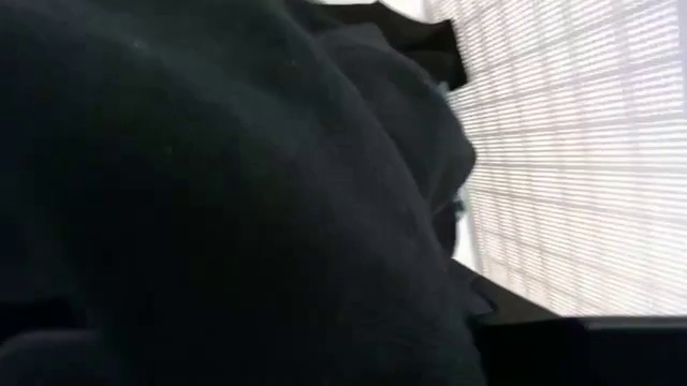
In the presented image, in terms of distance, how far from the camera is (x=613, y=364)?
3.5cm

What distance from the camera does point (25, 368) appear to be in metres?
0.035

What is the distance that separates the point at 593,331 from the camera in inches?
1.36

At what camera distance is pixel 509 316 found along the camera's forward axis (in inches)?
2.31

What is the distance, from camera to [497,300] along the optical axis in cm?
6.5

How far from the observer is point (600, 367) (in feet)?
0.114

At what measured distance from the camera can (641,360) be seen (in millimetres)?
34

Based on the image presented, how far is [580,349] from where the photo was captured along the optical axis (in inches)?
1.37

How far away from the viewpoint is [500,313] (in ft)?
0.195
